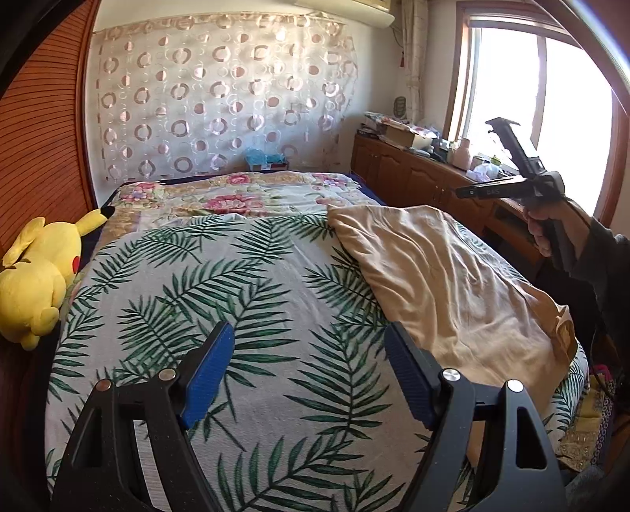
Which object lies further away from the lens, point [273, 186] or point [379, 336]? point [273, 186]
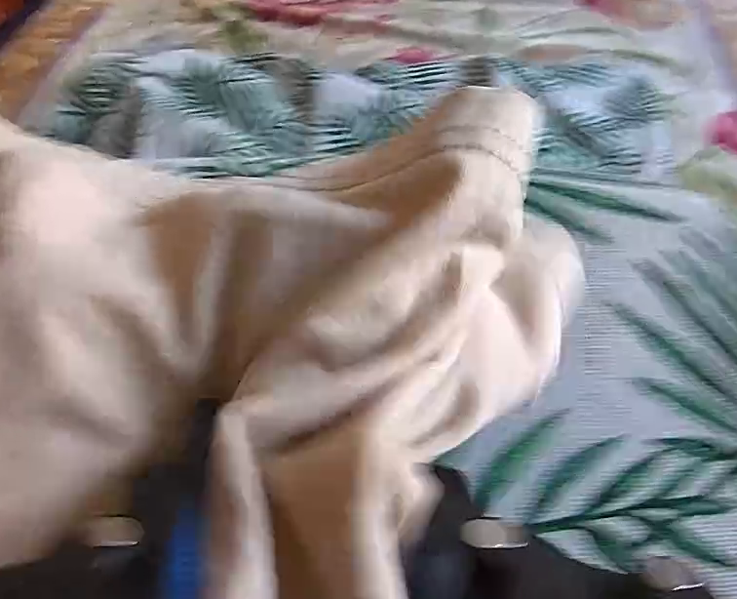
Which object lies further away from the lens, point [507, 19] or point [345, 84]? point [507, 19]
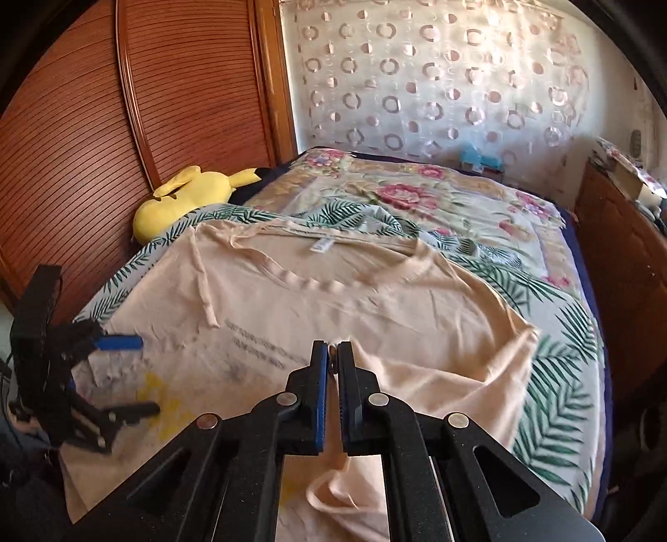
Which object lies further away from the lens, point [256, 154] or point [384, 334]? point [256, 154]
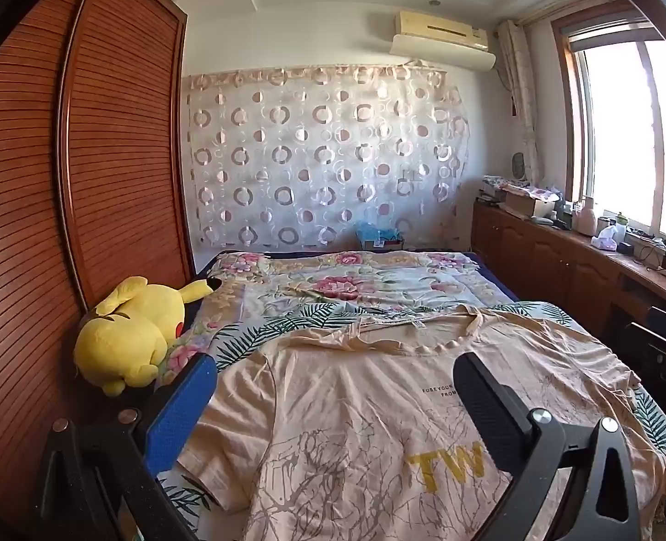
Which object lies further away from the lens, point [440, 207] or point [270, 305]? point [440, 207]
